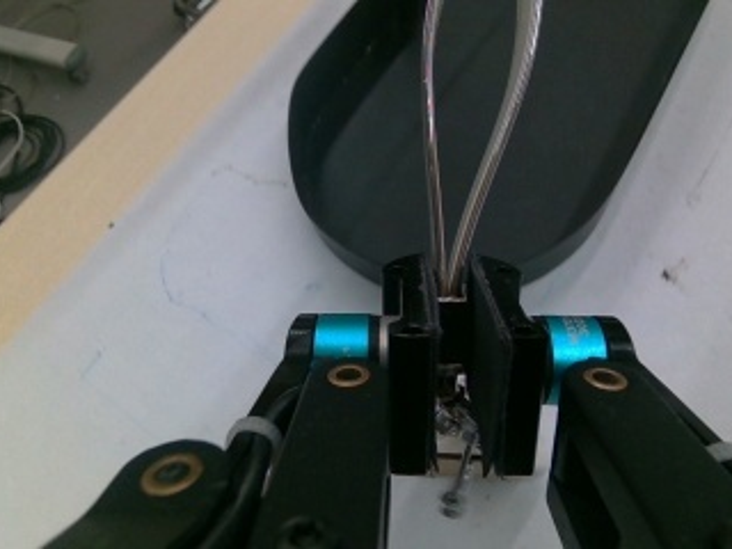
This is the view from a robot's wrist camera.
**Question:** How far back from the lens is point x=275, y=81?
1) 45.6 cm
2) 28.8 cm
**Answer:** 2) 28.8 cm

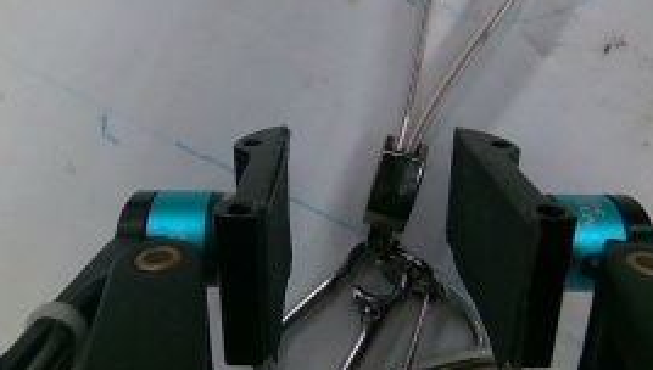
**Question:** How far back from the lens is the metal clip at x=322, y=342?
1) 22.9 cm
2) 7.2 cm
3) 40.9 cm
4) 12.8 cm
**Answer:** 4) 12.8 cm

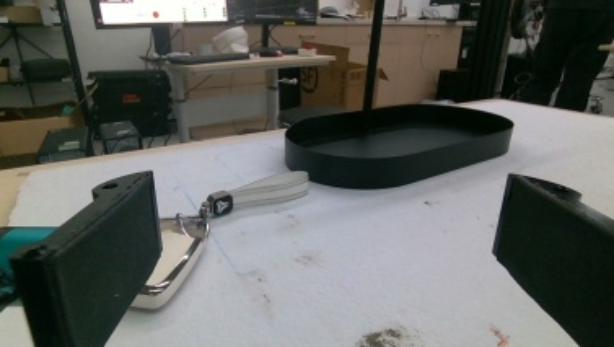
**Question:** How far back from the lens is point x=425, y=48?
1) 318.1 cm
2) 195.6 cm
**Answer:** 1) 318.1 cm

